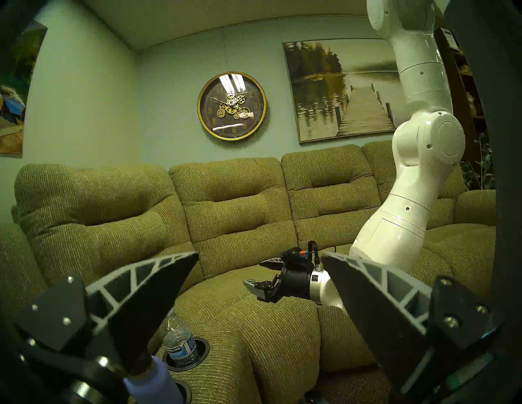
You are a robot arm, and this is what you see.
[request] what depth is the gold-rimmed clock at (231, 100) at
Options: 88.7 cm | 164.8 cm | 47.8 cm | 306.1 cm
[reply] 164.8 cm
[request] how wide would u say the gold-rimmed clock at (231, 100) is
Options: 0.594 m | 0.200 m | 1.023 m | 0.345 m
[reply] 0.594 m
